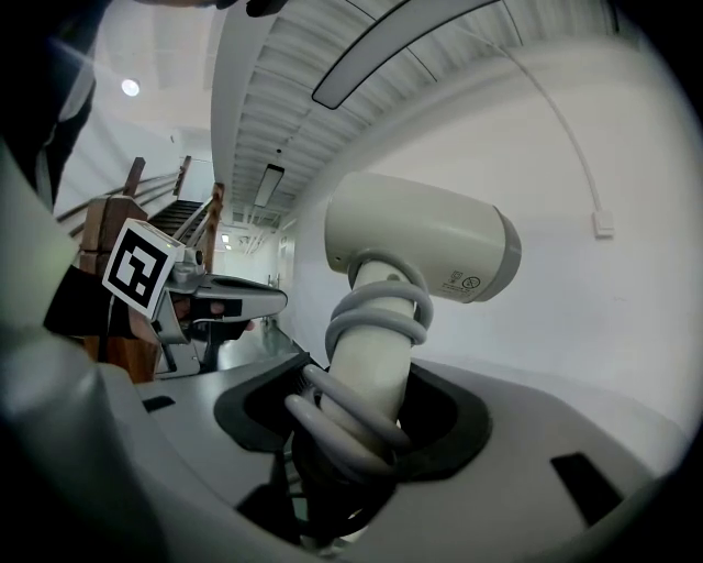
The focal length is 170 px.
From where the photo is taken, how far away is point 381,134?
1.00m

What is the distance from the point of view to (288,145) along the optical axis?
1480 mm

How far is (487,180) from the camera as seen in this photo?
1.648ft

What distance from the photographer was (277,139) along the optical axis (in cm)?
135.5

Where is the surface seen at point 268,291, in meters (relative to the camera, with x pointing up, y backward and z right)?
(-0.014, -0.179, -0.096)

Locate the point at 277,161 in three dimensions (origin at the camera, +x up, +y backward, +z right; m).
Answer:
(1.478, -1.716, -0.937)

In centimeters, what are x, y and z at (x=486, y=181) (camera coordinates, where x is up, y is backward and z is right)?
(39.4, -50.7, 53.7)

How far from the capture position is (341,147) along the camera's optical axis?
61.06 inches

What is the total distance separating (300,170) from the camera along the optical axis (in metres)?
1.96

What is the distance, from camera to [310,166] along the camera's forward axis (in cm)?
188.2

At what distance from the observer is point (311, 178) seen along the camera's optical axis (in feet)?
7.08

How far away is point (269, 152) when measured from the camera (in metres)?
1.54

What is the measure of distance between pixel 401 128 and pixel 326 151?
1070 mm
